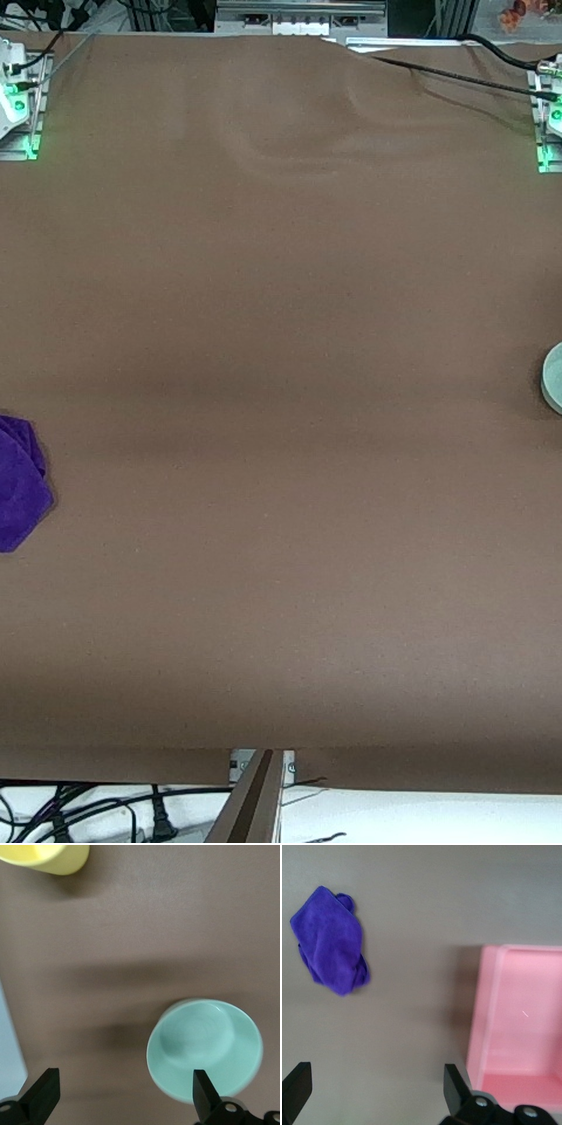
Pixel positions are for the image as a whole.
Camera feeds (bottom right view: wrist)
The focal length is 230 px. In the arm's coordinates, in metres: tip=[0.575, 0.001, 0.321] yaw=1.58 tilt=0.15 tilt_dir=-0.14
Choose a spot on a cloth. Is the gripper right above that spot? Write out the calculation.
Cloth: at (330, 956)
Where the gripper would land: (391, 973)
Error right in the image ≈ -0.116 m
Error up in the image ≈ 0.043 m
Image right, in the arm's axes = (cos(yaw), sin(yaw)) = (cos(1.58), sin(1.58)) = (-0.009, 1.000)
Image up, in the arm's axes = (-sin(yaw), cos(yaw)) = (-1.000, -0.009)
Move = error right * image right + error up * image up = -0.116 * (-0.009, 1.000) + 0.043 * (-1.000, -0.009) = (-0.042, -0.116) m
Target = tip + move = (0.575, 0.001) + (-0.042, -0.116) = (0.533, -0.115) m
Distance to move = sqrt((-0.042)^2 + (-0.116)^2) = 0.123 m
Lined up (within 0.02 m)? 0.123 >= 0.02, so no
